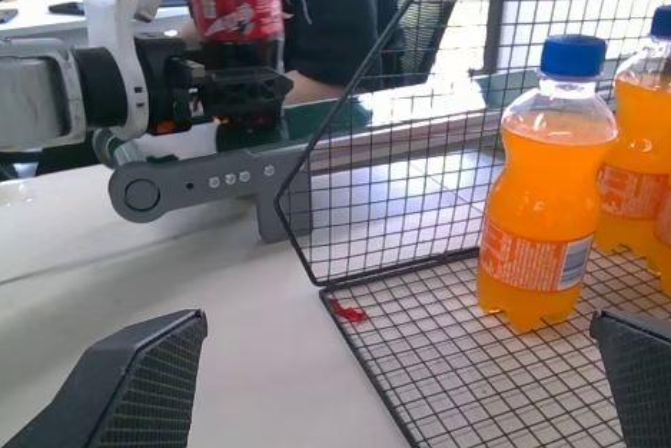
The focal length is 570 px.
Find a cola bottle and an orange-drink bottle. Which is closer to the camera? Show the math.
Cola bottle: at (236, 6), depth: about 38.5 cm
Orange-drink bottle: at (660, 80), depth: about 34.7 cm
Comparison: 34.7 < 38.5
Closer: orange-drink bottle
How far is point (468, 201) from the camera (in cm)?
48.1
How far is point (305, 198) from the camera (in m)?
0.435
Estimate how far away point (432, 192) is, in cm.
49.2
